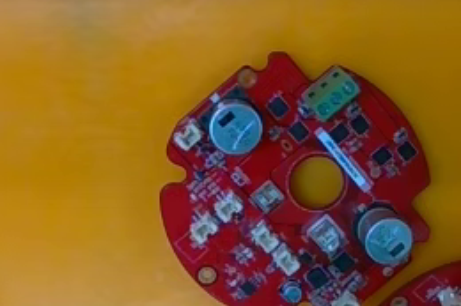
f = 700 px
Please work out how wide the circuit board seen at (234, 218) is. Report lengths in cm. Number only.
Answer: 9.1
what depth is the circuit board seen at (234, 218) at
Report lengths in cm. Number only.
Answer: 23.7
